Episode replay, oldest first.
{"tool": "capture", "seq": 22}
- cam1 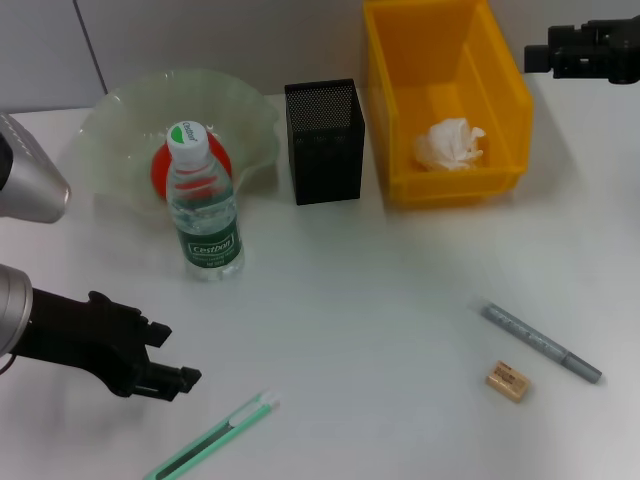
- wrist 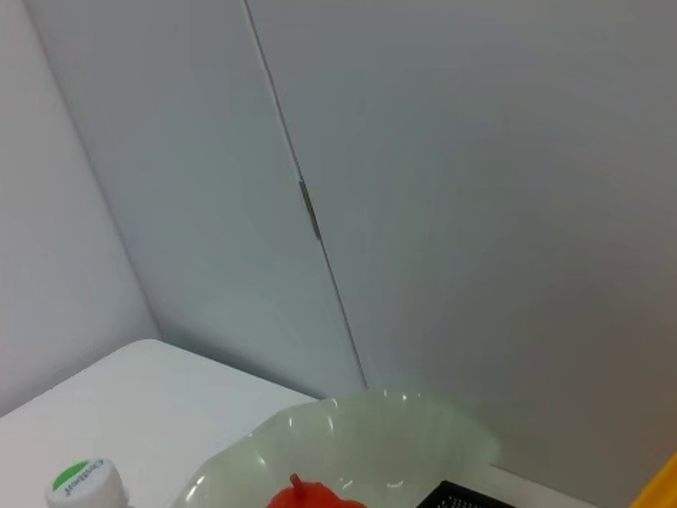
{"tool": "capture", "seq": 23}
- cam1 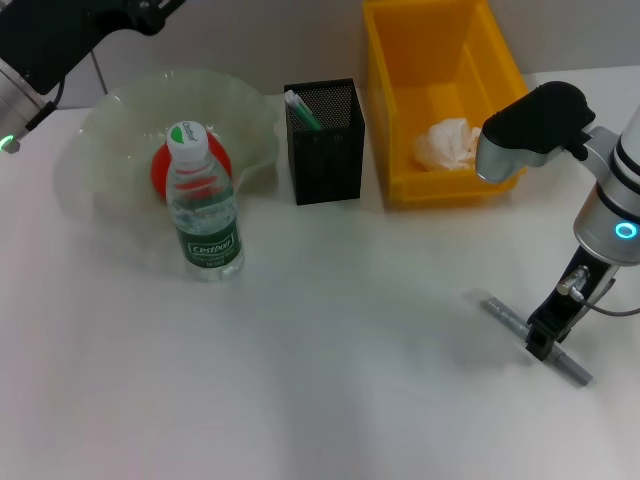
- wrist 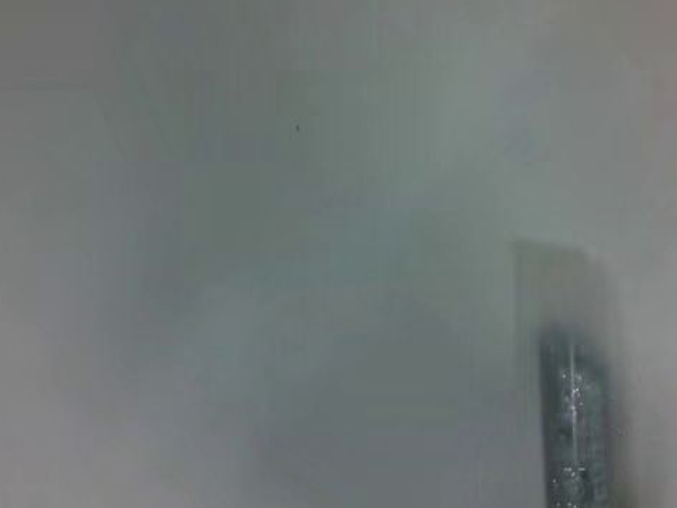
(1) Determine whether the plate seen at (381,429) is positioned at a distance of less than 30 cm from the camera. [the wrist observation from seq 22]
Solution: No.
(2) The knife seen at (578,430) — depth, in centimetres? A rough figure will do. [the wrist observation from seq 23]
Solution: Approx. 19 cm.
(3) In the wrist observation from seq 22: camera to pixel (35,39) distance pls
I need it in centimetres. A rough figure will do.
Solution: Approx. 90 cm.
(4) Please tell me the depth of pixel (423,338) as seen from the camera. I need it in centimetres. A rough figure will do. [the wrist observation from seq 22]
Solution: Approx. 60 cm.
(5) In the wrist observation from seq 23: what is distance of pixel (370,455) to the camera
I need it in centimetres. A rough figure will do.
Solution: Approx. 19 cm.
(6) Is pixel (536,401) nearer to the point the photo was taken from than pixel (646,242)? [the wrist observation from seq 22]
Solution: No.
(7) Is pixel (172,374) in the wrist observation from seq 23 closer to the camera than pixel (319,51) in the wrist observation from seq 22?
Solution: Yes.
